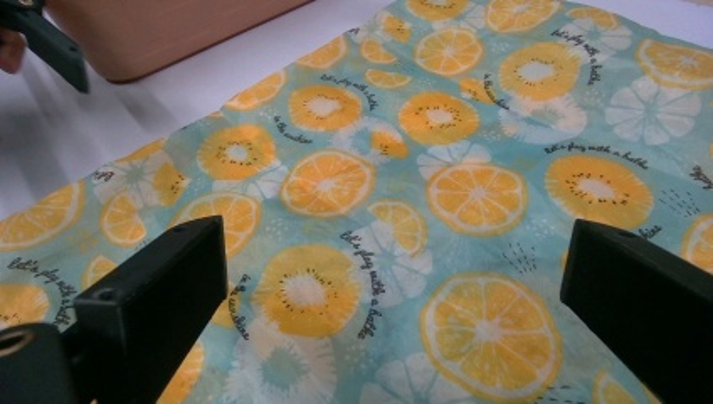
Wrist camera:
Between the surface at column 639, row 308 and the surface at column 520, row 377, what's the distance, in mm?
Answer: 80
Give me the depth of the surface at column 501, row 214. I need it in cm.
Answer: 17.9
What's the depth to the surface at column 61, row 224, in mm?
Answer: 195
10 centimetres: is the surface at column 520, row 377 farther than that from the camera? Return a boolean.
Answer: true
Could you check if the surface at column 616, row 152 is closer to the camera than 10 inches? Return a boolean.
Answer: true
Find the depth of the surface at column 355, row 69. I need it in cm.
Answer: 26.4
